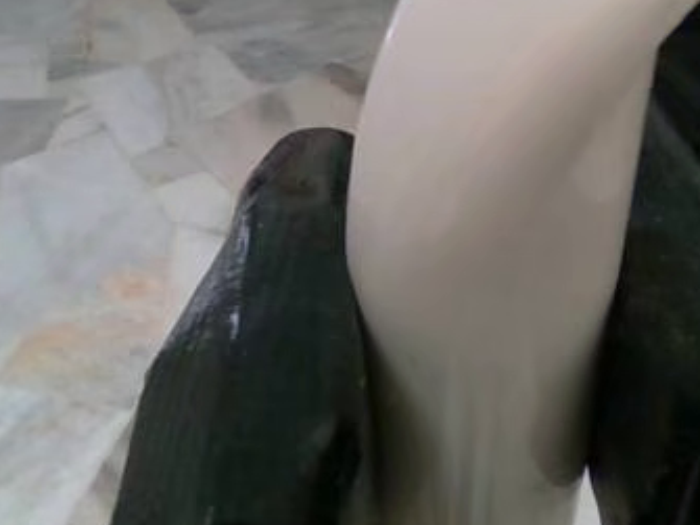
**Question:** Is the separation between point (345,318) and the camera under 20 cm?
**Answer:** yes

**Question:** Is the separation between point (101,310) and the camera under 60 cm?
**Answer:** no

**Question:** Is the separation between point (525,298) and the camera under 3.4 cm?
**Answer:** no

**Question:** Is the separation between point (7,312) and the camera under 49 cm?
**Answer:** no

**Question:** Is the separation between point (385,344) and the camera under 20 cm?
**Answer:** yes

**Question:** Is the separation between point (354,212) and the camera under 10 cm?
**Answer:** yes

